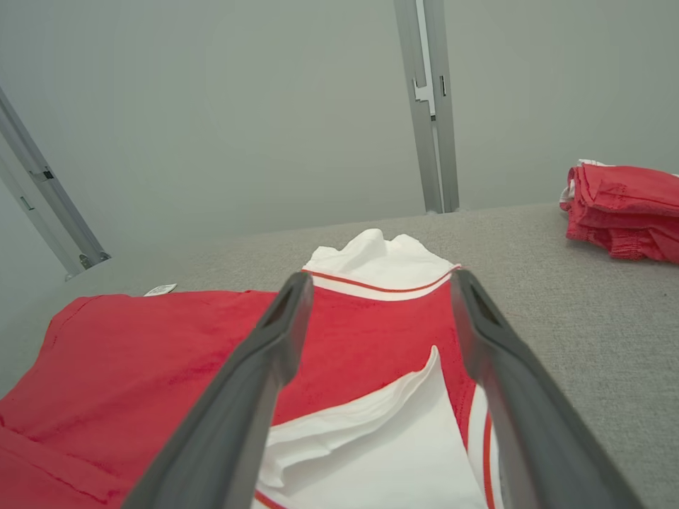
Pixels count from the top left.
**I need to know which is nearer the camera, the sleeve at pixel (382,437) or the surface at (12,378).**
sleeve at pixel (382,437)

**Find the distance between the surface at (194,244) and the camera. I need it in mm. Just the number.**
569

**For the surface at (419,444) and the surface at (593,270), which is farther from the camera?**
surface at (593,270)

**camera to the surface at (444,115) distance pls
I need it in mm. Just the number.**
645

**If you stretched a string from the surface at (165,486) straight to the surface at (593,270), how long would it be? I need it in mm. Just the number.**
320

